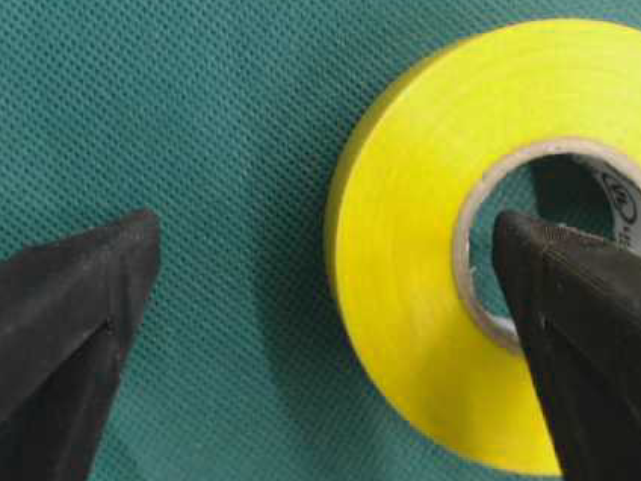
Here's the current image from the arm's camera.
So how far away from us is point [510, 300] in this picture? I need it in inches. Approximately 6.4 inches
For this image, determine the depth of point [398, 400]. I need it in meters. Approximately 0.156 meters
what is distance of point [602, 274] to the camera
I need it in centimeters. Approximately 12.2 centimeters
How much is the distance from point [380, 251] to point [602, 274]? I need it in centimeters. Approximately 4.0 centimeters
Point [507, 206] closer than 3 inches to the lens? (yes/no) No
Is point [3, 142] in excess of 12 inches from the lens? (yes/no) No
